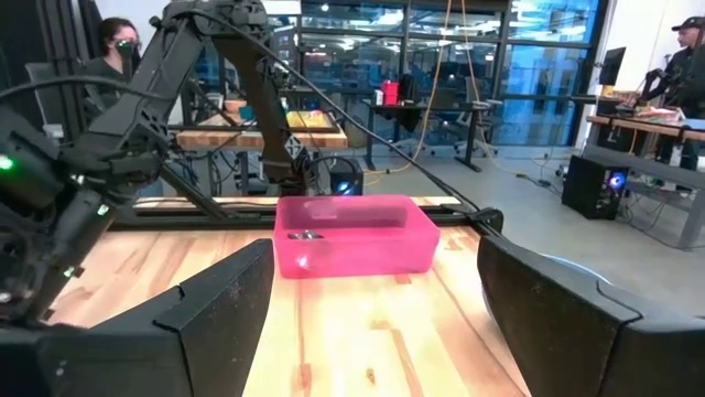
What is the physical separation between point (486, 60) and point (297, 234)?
455.3cm

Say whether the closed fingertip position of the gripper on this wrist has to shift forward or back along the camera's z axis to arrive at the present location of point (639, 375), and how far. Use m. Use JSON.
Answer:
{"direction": "back", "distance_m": 0.050}

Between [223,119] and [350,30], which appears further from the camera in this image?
[350,30]

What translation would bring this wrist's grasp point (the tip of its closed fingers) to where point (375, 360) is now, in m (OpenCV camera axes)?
(0.015, 0.161, 0.281)

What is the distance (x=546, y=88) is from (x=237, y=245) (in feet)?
16.878

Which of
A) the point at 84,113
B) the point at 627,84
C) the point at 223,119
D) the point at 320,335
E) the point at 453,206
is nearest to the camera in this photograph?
the point at 320,335

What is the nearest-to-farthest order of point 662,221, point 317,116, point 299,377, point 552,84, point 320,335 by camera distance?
point 299,377, point 320,335, point 317,116, point 662,221, point 552,84

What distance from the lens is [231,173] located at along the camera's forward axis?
2642 mm

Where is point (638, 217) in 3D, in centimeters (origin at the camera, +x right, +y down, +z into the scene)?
(245.5, 19.2, 302.9)

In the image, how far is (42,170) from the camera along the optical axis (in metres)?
0.286

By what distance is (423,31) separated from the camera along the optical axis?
425.2cm

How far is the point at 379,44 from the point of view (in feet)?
13.943

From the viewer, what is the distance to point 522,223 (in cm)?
294.2

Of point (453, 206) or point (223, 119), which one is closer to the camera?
point (453, 206)

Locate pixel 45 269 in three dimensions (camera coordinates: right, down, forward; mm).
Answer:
(-250, 61, 290)

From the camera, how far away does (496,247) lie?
107 millimetres

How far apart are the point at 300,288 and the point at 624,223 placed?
344.8cm

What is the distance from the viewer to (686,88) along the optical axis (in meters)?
2.967

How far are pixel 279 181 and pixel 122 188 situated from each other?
34.1 cm

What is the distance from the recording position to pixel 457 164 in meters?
4.707

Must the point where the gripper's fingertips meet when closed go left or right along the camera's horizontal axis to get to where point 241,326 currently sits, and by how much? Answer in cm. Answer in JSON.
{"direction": "left", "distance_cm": 3.6}

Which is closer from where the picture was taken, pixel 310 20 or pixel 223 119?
pixel 223 119

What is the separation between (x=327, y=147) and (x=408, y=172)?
8.737 ft

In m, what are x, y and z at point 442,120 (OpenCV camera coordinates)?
(1.150, -0.942, 4.527)

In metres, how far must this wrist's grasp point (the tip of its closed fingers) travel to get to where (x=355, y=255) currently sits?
0.430

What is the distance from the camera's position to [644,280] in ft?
7.065

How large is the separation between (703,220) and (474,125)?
2.329 m
